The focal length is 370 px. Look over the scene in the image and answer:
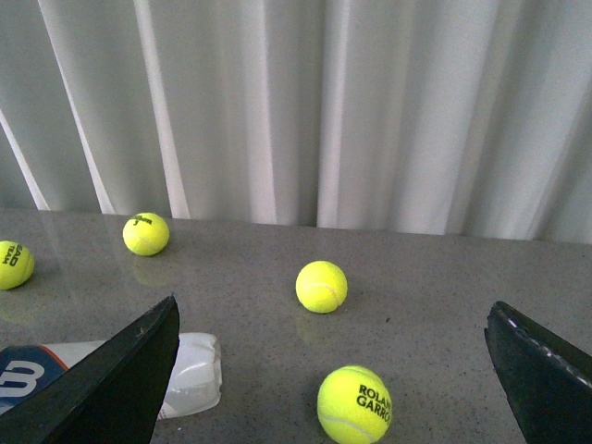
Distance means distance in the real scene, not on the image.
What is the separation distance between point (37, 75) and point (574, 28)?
820 mm

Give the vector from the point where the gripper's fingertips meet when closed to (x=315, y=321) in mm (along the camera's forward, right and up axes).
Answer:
(378, 17, -101)

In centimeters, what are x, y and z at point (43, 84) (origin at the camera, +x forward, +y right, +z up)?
(62.7, -43.5, 24.4)

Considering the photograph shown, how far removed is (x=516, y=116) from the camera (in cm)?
57.5

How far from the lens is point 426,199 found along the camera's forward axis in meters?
0.643

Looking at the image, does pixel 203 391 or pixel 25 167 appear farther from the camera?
pixel 25 167

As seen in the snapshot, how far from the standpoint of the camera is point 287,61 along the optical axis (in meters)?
0.546

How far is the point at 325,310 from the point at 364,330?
0.056 metres

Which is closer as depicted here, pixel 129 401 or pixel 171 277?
pixel 129 401

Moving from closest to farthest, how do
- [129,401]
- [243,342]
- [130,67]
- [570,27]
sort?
[129,401] → [243,342] → [570,27] → [130,67]

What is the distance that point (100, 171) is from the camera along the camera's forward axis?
2.211ft

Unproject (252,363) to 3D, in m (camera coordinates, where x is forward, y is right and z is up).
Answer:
(0.420, -0.050, -0.156)

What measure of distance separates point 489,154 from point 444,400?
429mm

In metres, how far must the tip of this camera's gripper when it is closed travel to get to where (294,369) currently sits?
0.341

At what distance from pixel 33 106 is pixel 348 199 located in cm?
58.3

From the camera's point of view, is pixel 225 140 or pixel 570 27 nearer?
pixel 570 27

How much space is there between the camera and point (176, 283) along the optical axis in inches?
21.48

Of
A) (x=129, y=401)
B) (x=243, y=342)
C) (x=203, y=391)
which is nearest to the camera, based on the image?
(x=129, y=401)

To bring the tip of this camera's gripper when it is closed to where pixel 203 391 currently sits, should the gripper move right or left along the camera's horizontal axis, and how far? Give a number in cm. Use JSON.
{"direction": "left", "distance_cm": 9.0}

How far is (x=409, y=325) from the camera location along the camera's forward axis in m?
0.473

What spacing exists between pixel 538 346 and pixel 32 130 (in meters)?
0.819

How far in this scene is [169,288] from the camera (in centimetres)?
53.7

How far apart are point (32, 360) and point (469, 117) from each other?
23.96 inches

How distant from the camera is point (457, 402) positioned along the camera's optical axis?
37.8 cm

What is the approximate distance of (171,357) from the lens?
0.310 feet

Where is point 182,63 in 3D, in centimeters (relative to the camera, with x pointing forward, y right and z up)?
(56.6, -17.6, 25.3)

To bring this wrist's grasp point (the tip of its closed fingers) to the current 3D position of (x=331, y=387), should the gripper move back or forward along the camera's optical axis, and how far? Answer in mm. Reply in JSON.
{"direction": "forward", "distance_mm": 220}
